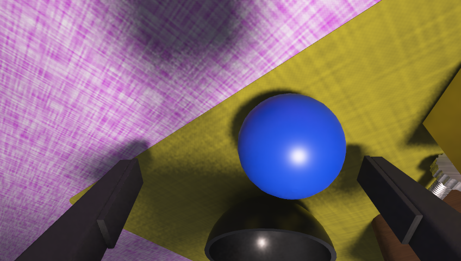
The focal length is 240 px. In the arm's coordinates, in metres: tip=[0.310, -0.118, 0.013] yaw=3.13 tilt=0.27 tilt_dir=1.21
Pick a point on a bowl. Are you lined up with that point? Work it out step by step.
Bowl: pixel (268, 242)
Going straight down, the gripper lands at: (251, 137)
Offset right in the image ~ 0.019 m
Offset up in the image ~ -0.104 m
Image right, in the arm's axes = (cos(yaw), sin(yaw)) = (cos(3.13), sin(3.13)) = (-1.000, 0.012)
Image up, in the arm's axes = (-sin(yaw), cos(yaw)) = (-0.012, -1.000)
Move = offset right * image right + offset up * image up = 0.019 * (-1.000, 0.012) + (-0.104) * (-0.012, -1.000) = (-0.018, 0.104) m
Target = tip + move = (0.310, -0.118) + (-0.018, 0.104) = (0.292, -0.014) m
Length of the move = sqrt((-0.018)**2 + 0.104**2) = 0.106 m
Lined up (within 0.02 m)? 0.106 >= 0.02, so no
